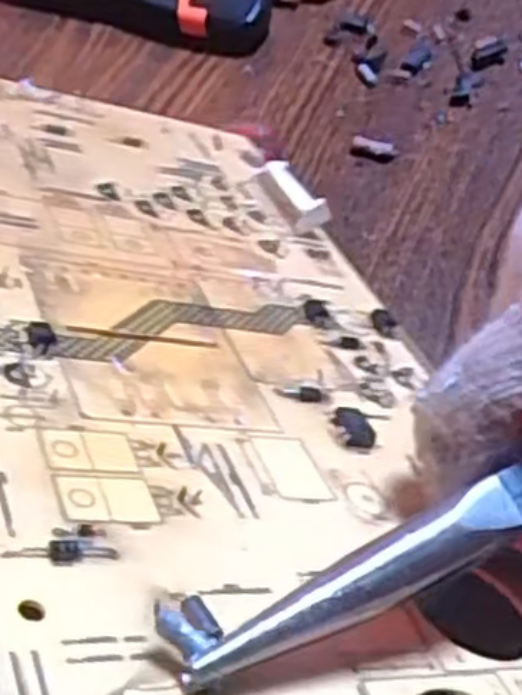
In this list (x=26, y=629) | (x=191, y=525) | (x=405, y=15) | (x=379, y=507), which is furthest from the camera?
(x=405, y=15)

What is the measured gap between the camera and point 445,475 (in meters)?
0.185

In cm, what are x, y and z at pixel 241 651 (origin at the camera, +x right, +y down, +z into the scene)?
(-0.3, 4.2, 13.8)

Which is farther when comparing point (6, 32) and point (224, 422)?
point (6, 32)

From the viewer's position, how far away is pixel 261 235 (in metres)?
0.289

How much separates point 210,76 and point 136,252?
18.7 centimetres

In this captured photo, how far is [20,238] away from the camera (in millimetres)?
235

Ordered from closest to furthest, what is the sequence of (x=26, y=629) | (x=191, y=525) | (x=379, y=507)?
(x=26, y=629) → (x=191, y=525) → (x=379, y=507)

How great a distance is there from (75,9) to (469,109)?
0.591 ft

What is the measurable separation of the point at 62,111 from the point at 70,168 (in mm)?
38

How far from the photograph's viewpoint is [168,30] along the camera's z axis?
1.425 ft

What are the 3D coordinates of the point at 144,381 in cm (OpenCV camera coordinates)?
(-2.3, 0.7, 20.4)

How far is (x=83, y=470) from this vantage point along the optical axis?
0.173 m

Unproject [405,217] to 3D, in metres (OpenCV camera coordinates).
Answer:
(0.049, -0.044, 0.358)

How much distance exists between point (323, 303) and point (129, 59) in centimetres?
20.9

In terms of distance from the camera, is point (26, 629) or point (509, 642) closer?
point (26, 629)

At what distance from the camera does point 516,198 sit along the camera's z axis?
0.363m

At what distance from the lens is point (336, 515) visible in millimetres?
191

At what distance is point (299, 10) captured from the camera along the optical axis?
0.447 m

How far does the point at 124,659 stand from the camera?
0.464 feet

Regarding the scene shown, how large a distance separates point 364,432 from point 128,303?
0.197ft

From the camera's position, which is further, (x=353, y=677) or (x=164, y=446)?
(x=164, y=446)

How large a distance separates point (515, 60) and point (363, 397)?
8.89 inches
